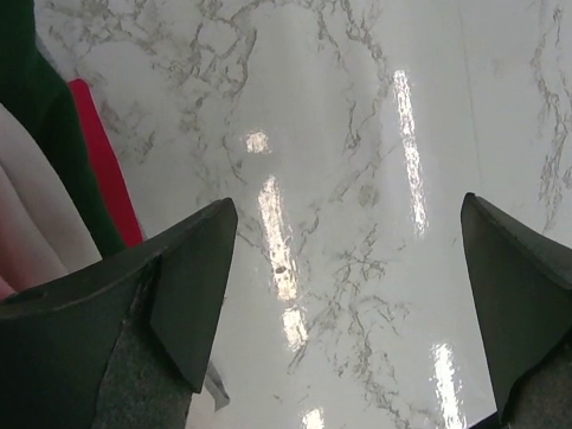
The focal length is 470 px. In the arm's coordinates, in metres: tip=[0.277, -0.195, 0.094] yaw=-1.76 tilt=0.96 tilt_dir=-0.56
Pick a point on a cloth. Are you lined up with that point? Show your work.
Cloth: at (4, 58)
Spot straight below the gripper: (268, 190)
Gap right in the picture ~ -0.093 m
Gap up in the picture ~ 0.046 m
Picture right, in the arm's axes = (cos(yaw), sin(yaw)) = (cos(-1.76), sin(-1.76)) = (-0.188, -0.982)
Picture up, in the arm's axes = (-sin(yaw), cos(yaw)) = (0.982, -0.188)
Move = gap right * picture right + gap up * picture up = -0.093 * (-0.188, -0.982) + 0.046 * (0.982, -0.188) = (0.063, 0.083) m
New position = tip + move = (0.277, -0.195) + (0.063, 0.083) = (0.340, -0.112) m
Length of the move = sqrt(0.063**2 + 0.083**2) = 0.104 m
Lined up (within 0.02 m)? 0.104 >= 0.02, so no
